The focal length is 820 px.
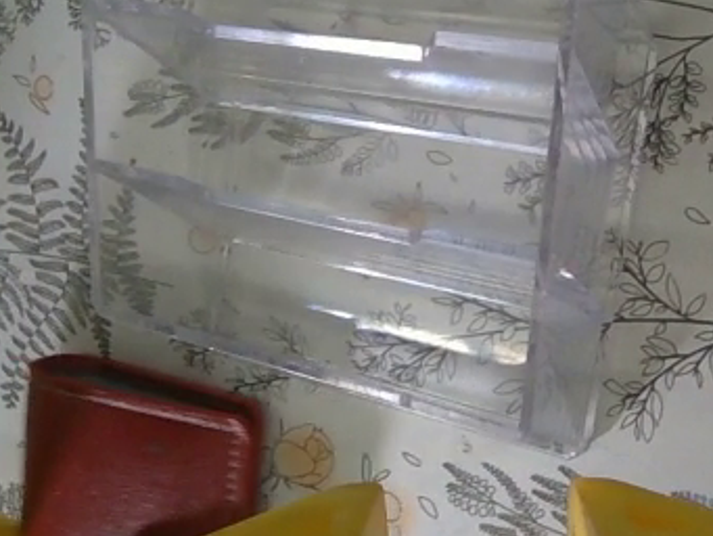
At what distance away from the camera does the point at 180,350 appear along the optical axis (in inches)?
9.45

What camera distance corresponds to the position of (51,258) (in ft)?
0.861

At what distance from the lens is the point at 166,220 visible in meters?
0.238

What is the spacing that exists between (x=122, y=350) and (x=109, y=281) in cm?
2.0

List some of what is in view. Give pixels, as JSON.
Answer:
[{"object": "clear plastic box", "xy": [348, 107]}]

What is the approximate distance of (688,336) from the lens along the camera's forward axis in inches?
6.66

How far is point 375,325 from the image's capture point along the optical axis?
0.207 m

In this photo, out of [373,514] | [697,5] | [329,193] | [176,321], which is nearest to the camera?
[373,514]

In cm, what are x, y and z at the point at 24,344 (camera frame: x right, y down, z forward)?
(-10.2, 2.3, 27.1)

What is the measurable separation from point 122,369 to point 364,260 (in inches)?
3.30

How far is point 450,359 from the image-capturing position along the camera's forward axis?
0.648ft

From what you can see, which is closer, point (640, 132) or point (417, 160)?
point (640, 132)

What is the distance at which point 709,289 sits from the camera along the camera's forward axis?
166 mm

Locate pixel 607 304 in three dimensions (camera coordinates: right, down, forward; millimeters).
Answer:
(56, 8, 177)

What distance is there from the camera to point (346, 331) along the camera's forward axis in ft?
0.694

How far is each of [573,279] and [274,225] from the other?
0.083 metres

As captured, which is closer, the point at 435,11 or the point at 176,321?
the point at 435,11

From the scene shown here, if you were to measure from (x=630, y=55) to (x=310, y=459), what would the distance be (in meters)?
0.130
